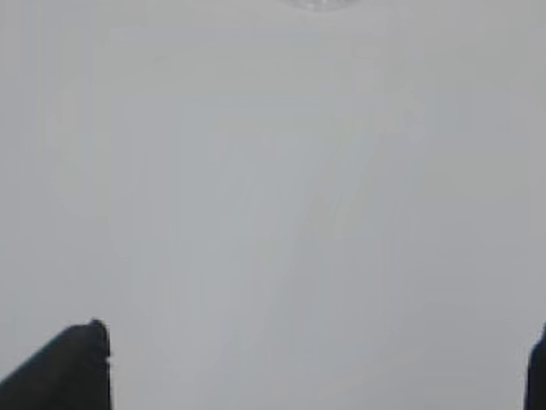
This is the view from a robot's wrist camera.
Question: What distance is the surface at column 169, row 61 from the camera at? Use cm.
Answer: 50.6

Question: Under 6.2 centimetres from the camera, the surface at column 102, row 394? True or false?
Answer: false

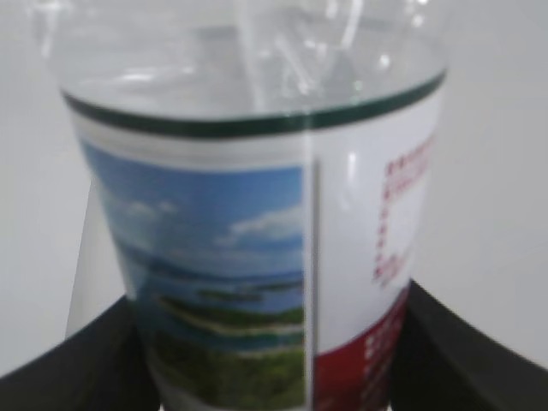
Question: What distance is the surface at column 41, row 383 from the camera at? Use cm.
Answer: 6.5

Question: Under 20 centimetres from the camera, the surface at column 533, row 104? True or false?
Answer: false

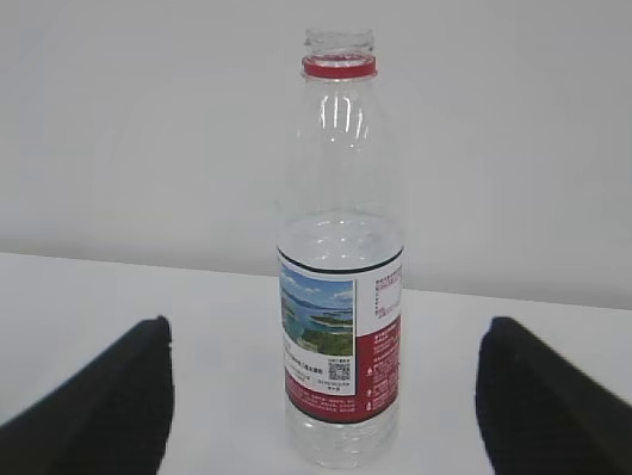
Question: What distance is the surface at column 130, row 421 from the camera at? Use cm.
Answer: 9.7

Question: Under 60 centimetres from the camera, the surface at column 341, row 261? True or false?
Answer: true

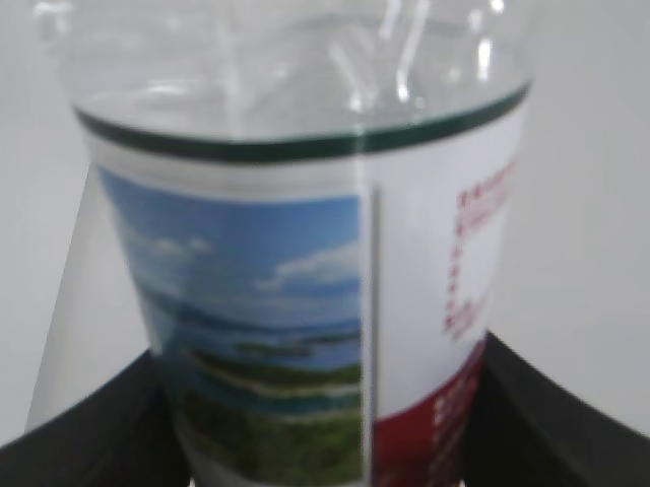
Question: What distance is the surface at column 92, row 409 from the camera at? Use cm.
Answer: 7.7

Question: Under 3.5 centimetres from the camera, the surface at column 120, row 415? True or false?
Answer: false

